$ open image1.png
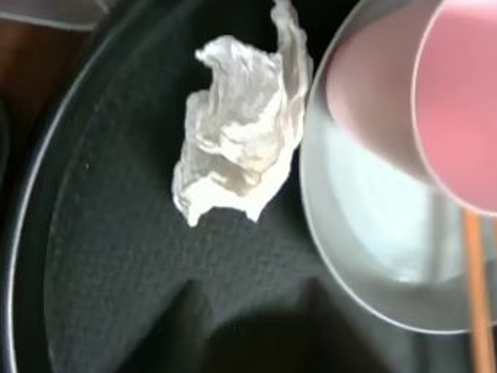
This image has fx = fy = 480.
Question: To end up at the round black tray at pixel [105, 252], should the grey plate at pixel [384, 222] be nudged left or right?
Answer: left

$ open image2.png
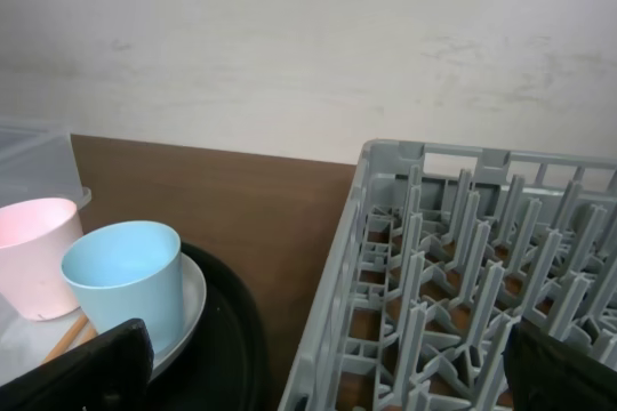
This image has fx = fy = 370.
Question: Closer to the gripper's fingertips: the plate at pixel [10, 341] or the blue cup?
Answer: blue cup

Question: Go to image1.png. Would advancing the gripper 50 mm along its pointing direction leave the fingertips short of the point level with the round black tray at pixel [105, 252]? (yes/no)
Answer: yes

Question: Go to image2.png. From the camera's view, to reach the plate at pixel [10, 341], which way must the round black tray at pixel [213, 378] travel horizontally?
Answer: left

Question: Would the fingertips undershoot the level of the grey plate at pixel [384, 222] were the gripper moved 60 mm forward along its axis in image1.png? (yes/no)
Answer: yes

